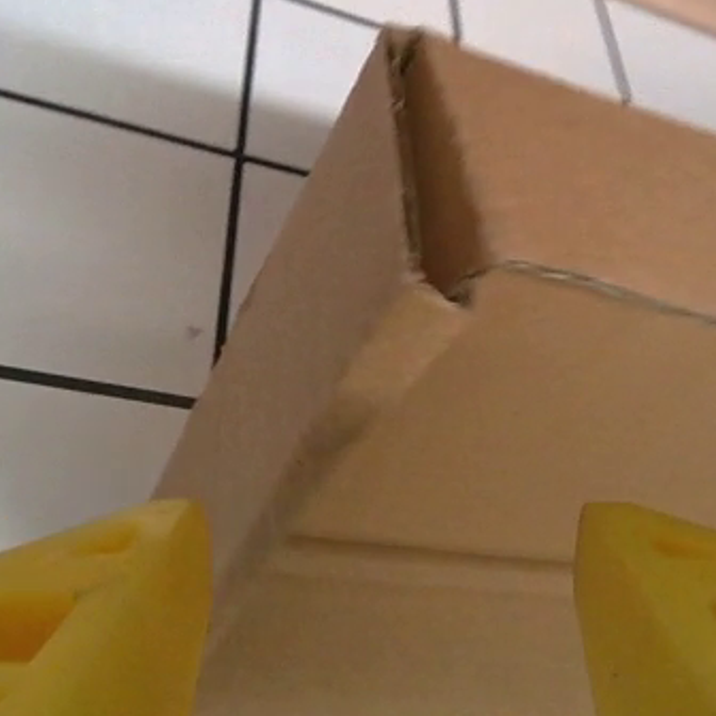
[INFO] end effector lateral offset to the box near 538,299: 1.7 cm to the right
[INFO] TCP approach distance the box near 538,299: 1.4 cm
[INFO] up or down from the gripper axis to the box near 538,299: up
